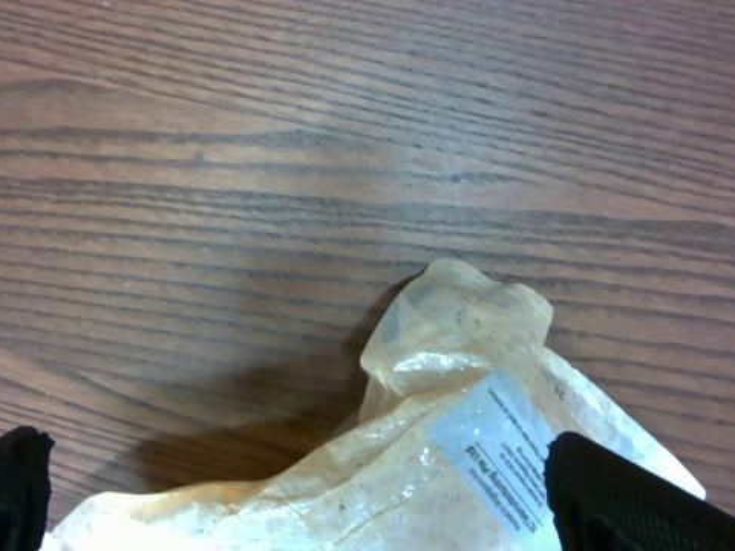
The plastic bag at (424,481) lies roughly 7 centimeters from the fingertips.
